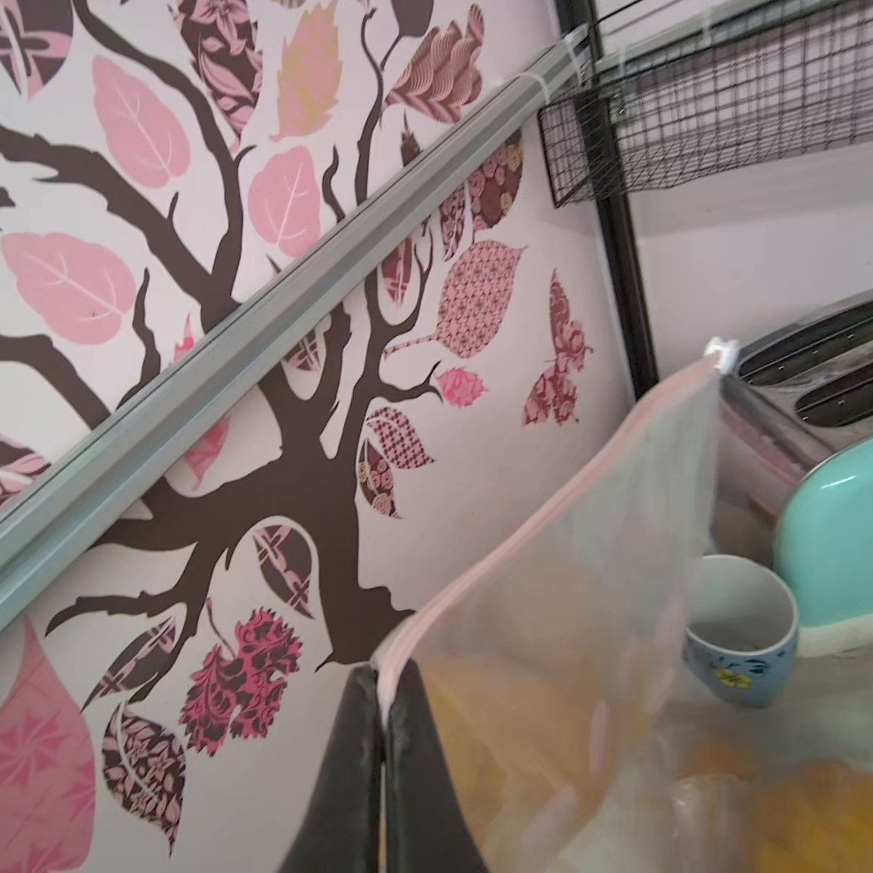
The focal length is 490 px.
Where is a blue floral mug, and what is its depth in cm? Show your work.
Location: (740, 634)
Opposite edges: (729, 701), (757, 564)
Span in pixels = sqrt((757 - 729)**2 + (701 - 564)**2) = 140 px
True span ~ 10.3 cm
Depth = focal length * true span / span in pixels = 490 * 10.3 / 140 = 36.0 cm
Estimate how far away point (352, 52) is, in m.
0.336
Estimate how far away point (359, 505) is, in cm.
37.8
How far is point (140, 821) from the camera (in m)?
0.271
